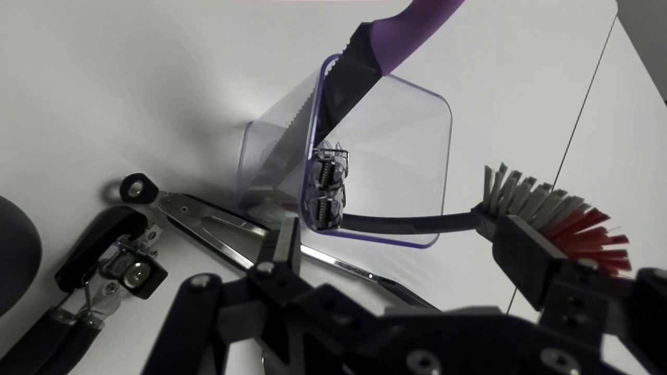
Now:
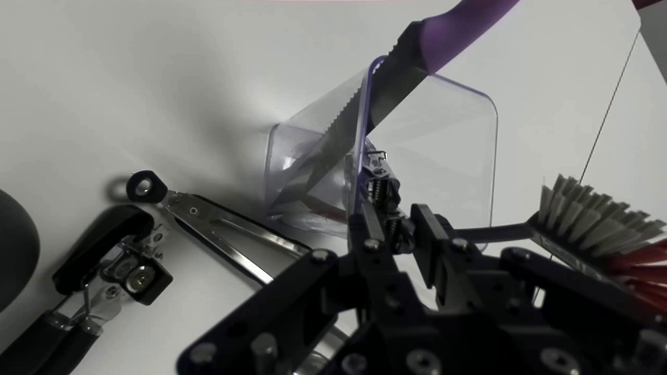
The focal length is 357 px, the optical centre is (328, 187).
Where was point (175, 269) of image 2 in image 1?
[169, 263]
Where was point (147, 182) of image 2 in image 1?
[138, 184]
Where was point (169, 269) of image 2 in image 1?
[163, 264]
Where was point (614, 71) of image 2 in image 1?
[590, 57]
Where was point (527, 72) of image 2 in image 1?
[504, 62]
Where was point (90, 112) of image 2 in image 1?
[81, 120]
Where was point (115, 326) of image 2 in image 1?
[115, 320]
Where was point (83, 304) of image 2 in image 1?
[85, 300]
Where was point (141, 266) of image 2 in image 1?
[137, 263]
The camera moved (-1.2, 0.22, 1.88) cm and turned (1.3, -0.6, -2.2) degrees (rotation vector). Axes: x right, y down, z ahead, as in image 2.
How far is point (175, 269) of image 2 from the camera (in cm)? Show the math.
Same point in image 1: (169, 263)
Lens distortion: small
With the camera's turn undone = (169, 263) rotated by (-1.3, 0.6, 2.2) degrees = (170, 265)
Shift in x = 170 - 175 = -5 px, too small to triangulate
Depth by eye: about 28.8 cm
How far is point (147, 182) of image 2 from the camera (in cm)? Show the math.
Same point in image 1: (138, 184)
Lens distortion: small
With the camera's turn undone = (138, 184) rotated by (-1.3, 0.6, 2.2) degrees = (143, 185)
Shift in x = 143 - 147 = -4 px, too small to triangulate
Depth by eye: about 26.1 cm
